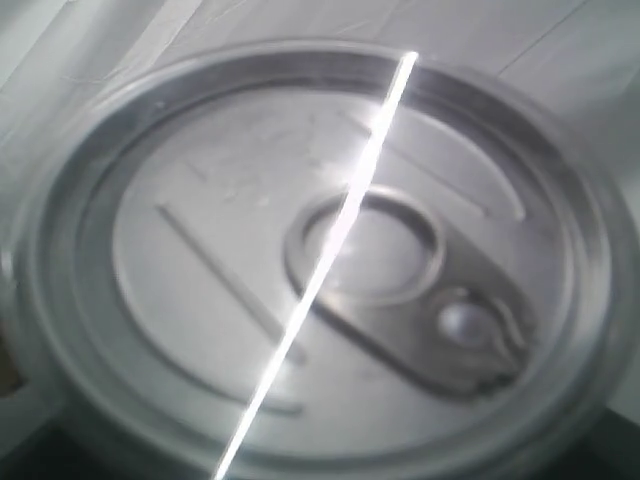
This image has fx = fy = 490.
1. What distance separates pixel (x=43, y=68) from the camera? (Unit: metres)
approximately 0.79 m
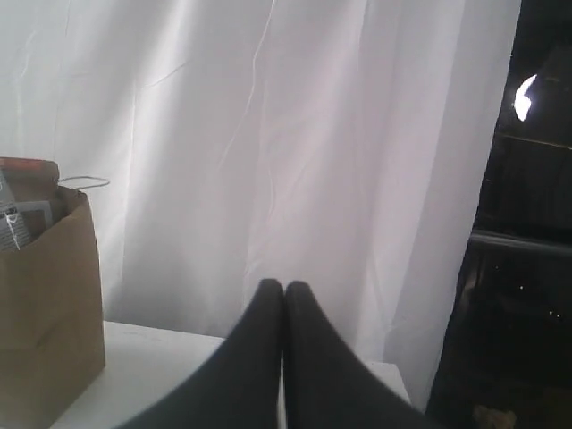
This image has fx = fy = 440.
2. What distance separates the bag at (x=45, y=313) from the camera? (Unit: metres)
approximately 0.51 m
